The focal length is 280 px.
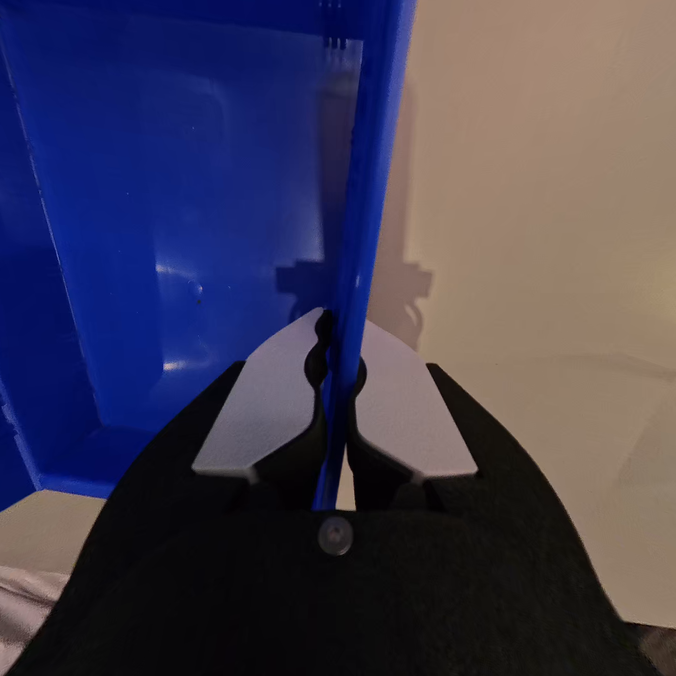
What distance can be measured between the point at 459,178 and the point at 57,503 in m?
0.45

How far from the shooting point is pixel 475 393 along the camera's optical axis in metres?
0.20

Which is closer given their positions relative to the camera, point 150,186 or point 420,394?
point 420,394

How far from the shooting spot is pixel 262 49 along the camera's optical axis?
136 mm

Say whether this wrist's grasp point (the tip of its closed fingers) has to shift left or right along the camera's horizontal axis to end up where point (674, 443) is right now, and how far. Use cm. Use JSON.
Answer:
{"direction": "right", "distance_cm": 24.3}

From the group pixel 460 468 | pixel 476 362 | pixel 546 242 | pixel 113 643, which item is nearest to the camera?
pixel 113 643

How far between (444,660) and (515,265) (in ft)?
0.59

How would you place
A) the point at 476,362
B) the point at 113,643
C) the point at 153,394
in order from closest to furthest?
the point at 113,643, the point at 476,362, the point at 153,394

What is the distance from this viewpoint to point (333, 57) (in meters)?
0.14

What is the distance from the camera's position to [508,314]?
0.18 meters

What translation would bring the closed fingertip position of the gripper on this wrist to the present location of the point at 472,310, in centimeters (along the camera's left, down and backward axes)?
(-8.6, -0.7, -3.7)

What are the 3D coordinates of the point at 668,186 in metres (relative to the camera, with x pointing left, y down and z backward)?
(-0.171, -0.079, -0.147)

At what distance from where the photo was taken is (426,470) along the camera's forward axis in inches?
2.47

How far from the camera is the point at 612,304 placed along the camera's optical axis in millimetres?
171

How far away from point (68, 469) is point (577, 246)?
14.23 inches

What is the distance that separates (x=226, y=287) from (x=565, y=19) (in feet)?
0.70

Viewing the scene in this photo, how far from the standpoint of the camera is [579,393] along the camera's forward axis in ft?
0.64

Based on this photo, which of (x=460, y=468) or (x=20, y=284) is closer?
(x=460, y=468)

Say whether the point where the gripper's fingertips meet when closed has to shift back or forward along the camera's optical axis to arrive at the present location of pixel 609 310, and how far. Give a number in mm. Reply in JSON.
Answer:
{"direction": "forward", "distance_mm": 30}

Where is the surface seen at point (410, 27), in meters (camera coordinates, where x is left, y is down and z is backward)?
(-0.016, -0.068, -0.062)

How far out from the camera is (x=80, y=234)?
0.583 feet

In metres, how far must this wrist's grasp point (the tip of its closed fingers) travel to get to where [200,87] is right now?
0.14

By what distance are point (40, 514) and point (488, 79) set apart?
0.52 m

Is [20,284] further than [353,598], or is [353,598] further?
[20,284]

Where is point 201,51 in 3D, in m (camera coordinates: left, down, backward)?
(0.066, -0.139, -0.138)

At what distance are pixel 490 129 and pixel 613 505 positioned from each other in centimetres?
29.7

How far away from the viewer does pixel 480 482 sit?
61 mm
